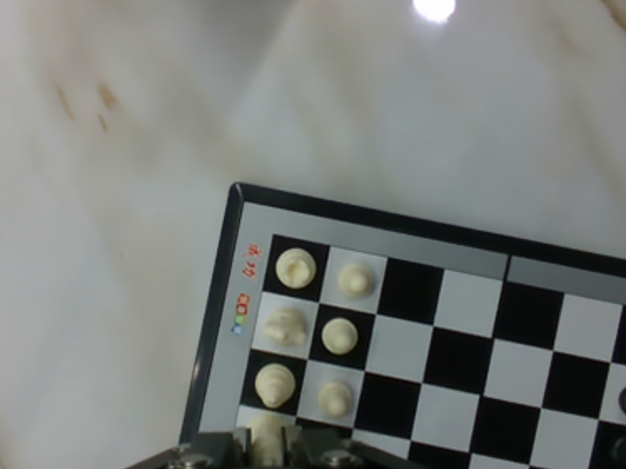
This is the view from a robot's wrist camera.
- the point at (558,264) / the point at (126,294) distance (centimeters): 17.0
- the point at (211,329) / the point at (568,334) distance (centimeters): 13.7
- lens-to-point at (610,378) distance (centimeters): 29.5
